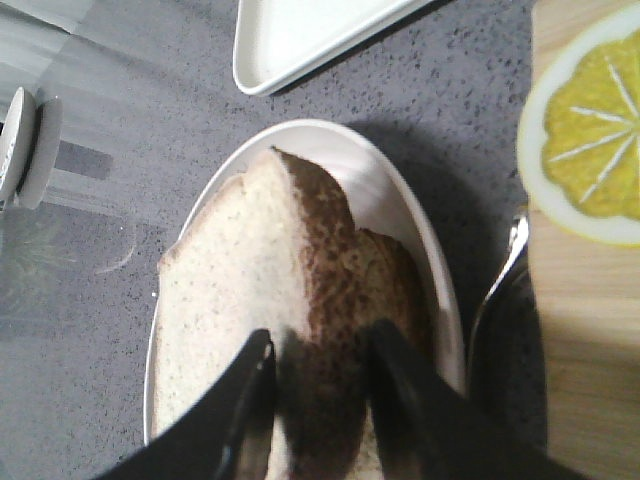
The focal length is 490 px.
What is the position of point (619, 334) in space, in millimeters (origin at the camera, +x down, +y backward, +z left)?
(22, -103, -63)

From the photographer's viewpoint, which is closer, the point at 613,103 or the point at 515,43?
the point at 613,103

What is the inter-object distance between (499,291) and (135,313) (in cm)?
25.3

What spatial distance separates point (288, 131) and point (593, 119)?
11.2 cm

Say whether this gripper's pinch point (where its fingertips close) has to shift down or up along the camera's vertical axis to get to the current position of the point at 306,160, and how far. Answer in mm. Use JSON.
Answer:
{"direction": "up", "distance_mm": 48}

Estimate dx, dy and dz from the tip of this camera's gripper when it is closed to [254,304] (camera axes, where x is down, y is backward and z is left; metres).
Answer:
(-0.013, -0.008, 0.019)

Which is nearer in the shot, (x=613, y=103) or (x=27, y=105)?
(x=613, y=103)

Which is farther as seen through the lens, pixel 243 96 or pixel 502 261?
pixel 243 96

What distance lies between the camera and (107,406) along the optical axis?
319mm

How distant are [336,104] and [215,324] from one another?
4.45 inches

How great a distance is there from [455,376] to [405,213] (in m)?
0.057

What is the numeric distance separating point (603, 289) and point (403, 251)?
5.8 cm

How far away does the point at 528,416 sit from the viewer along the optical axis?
12.6cm

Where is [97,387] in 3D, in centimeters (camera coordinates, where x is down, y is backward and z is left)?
(10.9, -34.1, 15.1)

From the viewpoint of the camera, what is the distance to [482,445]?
0.066 m

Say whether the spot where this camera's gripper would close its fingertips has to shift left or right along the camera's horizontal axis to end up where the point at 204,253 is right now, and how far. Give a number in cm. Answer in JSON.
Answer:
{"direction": "left", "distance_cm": 4.0}

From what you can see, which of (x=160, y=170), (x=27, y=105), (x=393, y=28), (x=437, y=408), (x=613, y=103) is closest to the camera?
(x=437, y=408)

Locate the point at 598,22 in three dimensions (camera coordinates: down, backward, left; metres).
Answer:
(-0.050, -0.120, -0.068)

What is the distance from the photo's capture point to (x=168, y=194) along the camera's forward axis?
12.81 inches

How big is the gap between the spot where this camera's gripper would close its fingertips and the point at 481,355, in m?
0.048

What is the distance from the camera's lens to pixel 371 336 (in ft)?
0.351

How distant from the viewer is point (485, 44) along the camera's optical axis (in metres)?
0.164

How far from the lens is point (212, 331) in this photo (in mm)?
149

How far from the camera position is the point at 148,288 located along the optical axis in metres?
0.314

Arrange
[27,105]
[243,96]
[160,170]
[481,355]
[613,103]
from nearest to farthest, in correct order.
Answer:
1. [613,103]
2. [481,355]
3. [243,96]
4. [160,170]
5. [27,105]

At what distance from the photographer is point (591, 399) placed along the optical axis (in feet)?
0.339

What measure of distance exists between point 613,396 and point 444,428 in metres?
0.051
